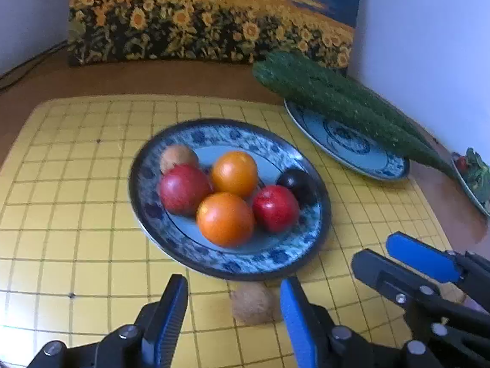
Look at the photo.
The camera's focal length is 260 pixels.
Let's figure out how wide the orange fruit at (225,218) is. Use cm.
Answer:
About 3.4 centimeters, judging by the image.
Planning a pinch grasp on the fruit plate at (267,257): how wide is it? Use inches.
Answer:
My estimate is 5.7 inches.
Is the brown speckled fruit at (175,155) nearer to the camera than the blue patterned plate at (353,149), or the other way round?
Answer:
The nearer one is the brown speckled fruit.
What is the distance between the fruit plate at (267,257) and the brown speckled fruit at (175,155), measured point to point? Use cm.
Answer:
I'd say 9.0 centimeters.
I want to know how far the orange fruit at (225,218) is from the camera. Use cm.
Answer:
Close to 14.0 centimeters.
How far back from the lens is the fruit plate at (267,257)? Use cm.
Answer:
I'd say 16.3 centimeters.
